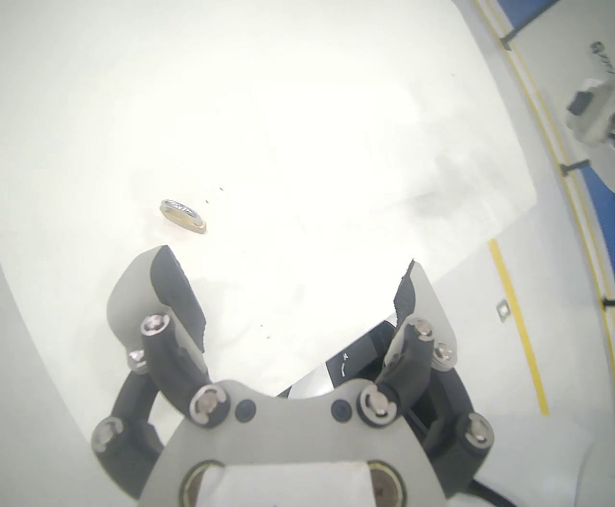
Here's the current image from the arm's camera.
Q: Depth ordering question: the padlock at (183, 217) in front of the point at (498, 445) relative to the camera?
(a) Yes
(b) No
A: (a)
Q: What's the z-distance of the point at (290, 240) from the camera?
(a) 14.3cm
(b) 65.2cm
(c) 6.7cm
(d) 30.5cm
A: (d)
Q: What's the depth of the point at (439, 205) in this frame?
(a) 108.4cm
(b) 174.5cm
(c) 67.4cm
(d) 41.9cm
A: (d)
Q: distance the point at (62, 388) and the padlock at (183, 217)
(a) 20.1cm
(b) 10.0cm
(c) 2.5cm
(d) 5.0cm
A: (a)
